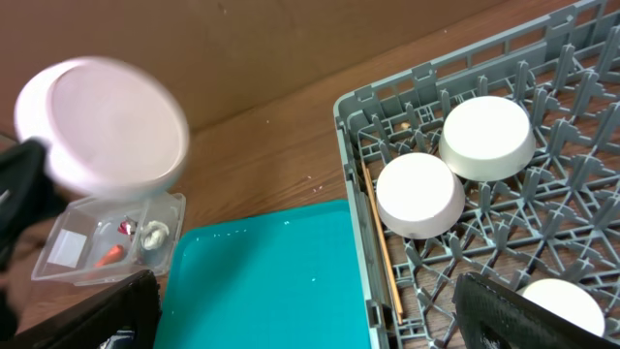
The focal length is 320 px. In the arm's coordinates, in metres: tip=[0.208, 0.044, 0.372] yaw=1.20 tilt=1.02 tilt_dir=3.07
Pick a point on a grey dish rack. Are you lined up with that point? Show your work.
Grey dish rack: at (535, 232)
Going straight down, the gripper lands at: (435, 339)
Error right in the picture ≈ 0.140 m
Error up in the picture ≈ 0.117 m
Picture right, in the arm's axes = (cos(yaw), sin(yaw)) = (cos(1.20), sin(1.20)) = (0.362, 0.932)
Picture up, in the arm's axes = (-sin(yaw), cos(yaw)) = (-0.932, 0.362)
Move = error right × picture right + error up × picture up = 0.140 × (0.362, 0.932) + 0.117 × (-0.932, 0.362) = (-0.058, 0.173) m
Target = tip + move = (0.208, 0.044) + (-0.058, 0.173) = (0.150, 0.217) m
Length of the move = √((-0.058)² + 0.173²) = 0.182 m
Lined up (within 0.02 m)? 0.182 ≥ 0.02, so no
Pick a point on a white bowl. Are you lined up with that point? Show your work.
White bowl: at (487, 143)
Going straight down, the gripper lands at: (435, 339)
Error right in the picture ≈ 0.109 m
Error up in the picture ≈ 0.212 m
Picture right, in the arm's axes = (cos(yaw), sin(yaw)) = (cos(1.20), sin(1.20)) = (0.362, 0.932)
Picture up, in the arm's axes = (-sin(yaw), cos(yaw)) = (-0.932, 0.362)
Move = error right × picture right + error up × picture up = 0.109 × (0.362, 0.932) + 0.212 × (-0.932, 0.362) = (-0.158, 0.178) m
Target = tip + move = (0.208, 0.044) + (-0.158, 0.178) = (0.050, 0.222) m
Length of the move = √((-0.158)² + 0.178²) = 0.238 m
Lined up (within 0.02 m)? 0.238 ≥ 0.02, so no
